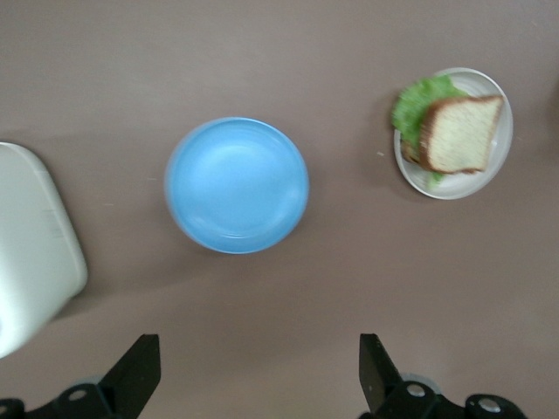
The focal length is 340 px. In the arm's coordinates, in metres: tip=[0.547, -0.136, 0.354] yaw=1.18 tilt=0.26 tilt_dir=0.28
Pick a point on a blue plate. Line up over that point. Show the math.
Blue plate: at (238, 179)
Where the gripper would land: (235, 187)
Offset right in the picture: about 0.004 m
Offset up in the picture: about 0.012 m
Picture right, in the arm's axes = (cos(yaw), sin(yaw)) = (cos(1.18), sin(1.18)) = (0.381, 0.925)
Picture up, in the arm's axes = (-sin(yaw), cos(yaw)) = (-0.925, 0.381)
Move = offset right * picture right + offset up * picture up = 0.004 * (0.381, 0.925) + 0.012 * (-0.925, 0.381) = (-0.010, 0.008) m
New position = tip + move = (0.547, -0.136) + (-0.010, 0.008) = (0.537, -0.128) m
Distance to move = sqrt((-0.010)^2 + 0.008^2) = 0.013 m
Lined up before moving (within 0.02 m)? 0.013 < 0.02, so yes
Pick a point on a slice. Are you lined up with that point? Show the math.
Slice: at (458, 126)
Where the gripper would land: (235, 187)
Offset right in the picture: about 0.316 m
Offset up in the picture: about 0.085 m
Picture right, in the arm's axes = (cos(yaw), sin(yaw)) = (cos(1.18), sin(1.18)) = (0.381, 0.925)
Picture up, in the arm's axes = (-sin(yaw), cos(yaw)) = (-0.925, 0.381)
Move = offset right * picture right + offset up * picture up = 0.316 * (0.381, 0.925) + 0.085 * (-0.925, 0.381) = (0.042, 0.325) m
New position = tip + move = (0.547, -0.136) + (0.042, 0.325) = (0.589, 0.189) m
Distance to move = sqrt(0.042^2 + 0.325^2) = 0.328 m
Lined up (within 0.02 m)? 0.328 >= 0.02, so no
